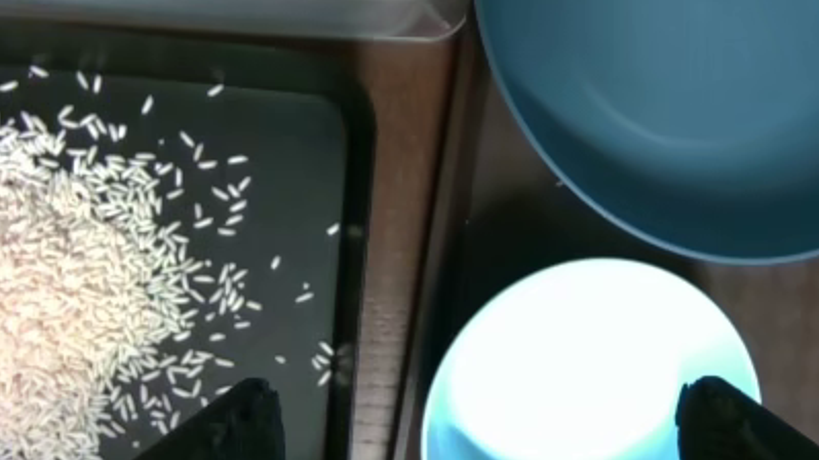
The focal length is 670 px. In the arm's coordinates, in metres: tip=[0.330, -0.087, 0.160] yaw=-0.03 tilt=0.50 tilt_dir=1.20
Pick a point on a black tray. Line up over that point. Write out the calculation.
Black tray: pixel (288, 116)
Spot straight below the gripper: (395, 271)
Gap right in the image ≈ -0.041 m
Gap up in the image ≈ 0.059 m
Image right, in the arm's axes = (cos(yaw), sin(yaw)) = (cos(-0.03), sin(-0.03)) = (1.000, -0.030)
Image up, in the arm's axes = (-sin(yaw), cos(yaw)) = (0.030, 1.000)
Move = gap right * image right + gap up * image up = -0.041 * (1.000, -0.030) + 0.059 * (0.030, 1.000) = (-0.039, 0.060) m
Target = tip + move = (0.330, -0.087) + (-0.039, 0.060) = (0.291, -0.027) m
Length of the move = sqrt((-0.039)^2 + 0.060^2) = 0.072 m
Lined up to begin with (within 0.02 m)? 0.072 >= 0.02, so no
